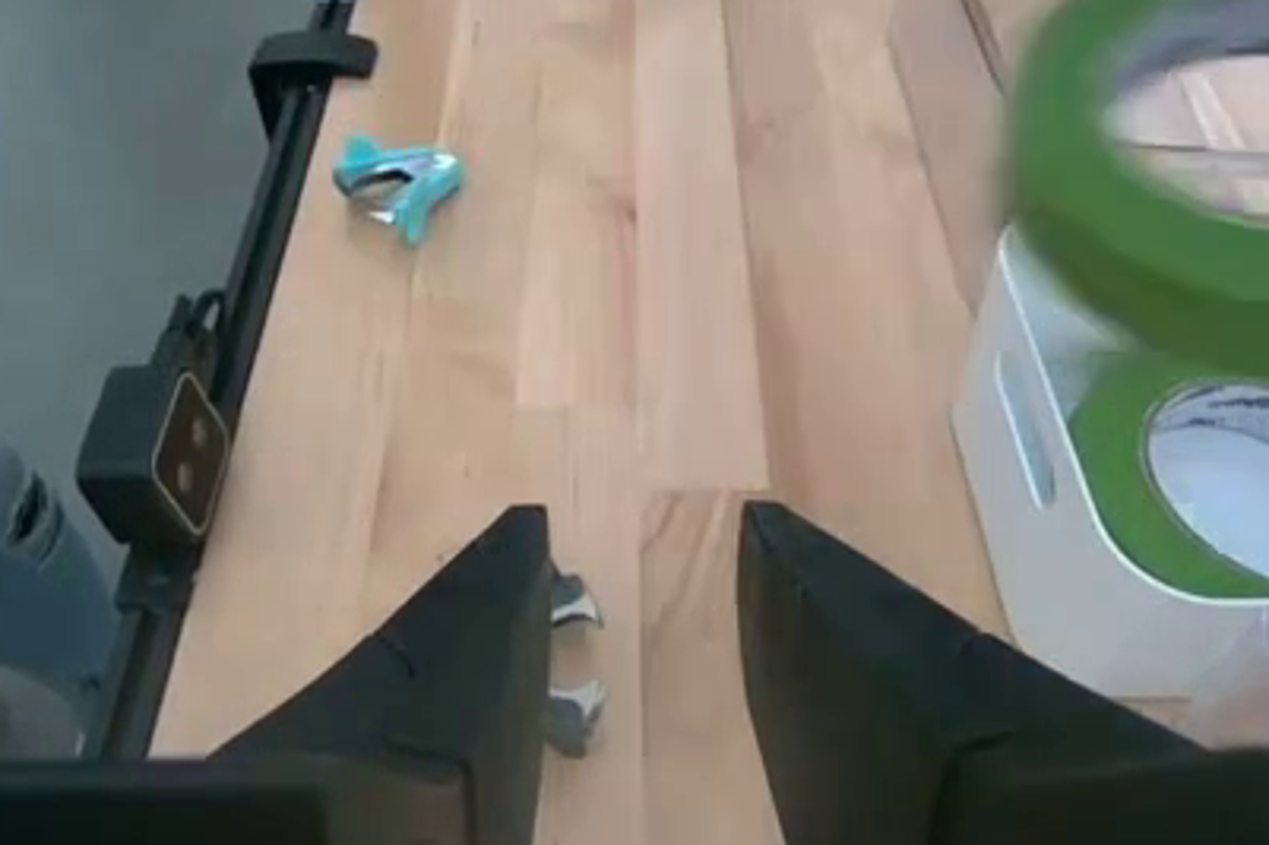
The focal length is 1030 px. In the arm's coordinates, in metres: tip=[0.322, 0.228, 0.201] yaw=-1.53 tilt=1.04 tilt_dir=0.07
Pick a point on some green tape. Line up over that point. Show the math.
Green tape: at (1261, 299)
Spot straight below the gripper: below the image
Error right in the image ≈ 0.119 m
Error up in the image ≈ 0.076 m
Image right, in the arm's axes = (cos(yaw), sin(yaw)) = (cos(-1.53), sin(-1.53)) = (0.041, -0.999)
Image up, in the arm's axes = (-sin(yaw), cos(yaw)) = (0.999, 0.041)
Move = error right × image right + error up × image up = 0.119 × (0.041, -0.999) + 0.076 × (0.999, 0.041) = (0.081, -0.116) m
Target = tip + move = (0.322, 0.228) + (0.081, -0.116) = (0.403, 0.112) m
Length of the move = √(0.081² + (-0.116)²) = 0.141 m
Lined up before moving (within 0.02 m)? 0.141 ≥ 0.02, so no
